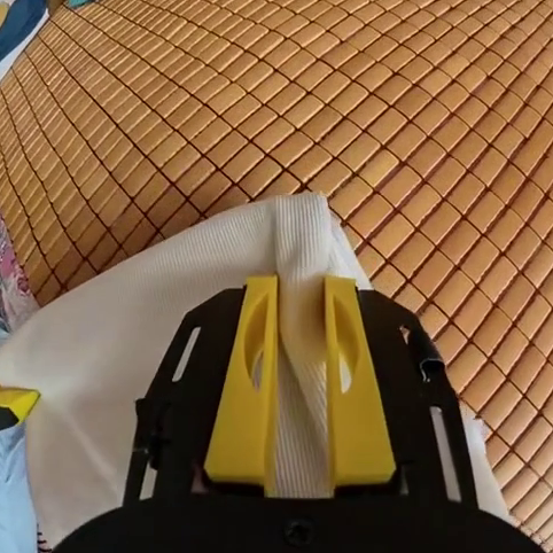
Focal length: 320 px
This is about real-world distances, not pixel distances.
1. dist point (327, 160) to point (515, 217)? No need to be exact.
Approximately 20 centimetres
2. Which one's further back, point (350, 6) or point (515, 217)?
Point (350, 6)
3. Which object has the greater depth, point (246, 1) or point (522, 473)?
Point (246, 1)
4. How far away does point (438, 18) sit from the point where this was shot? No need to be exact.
Approximately 31 centimetres
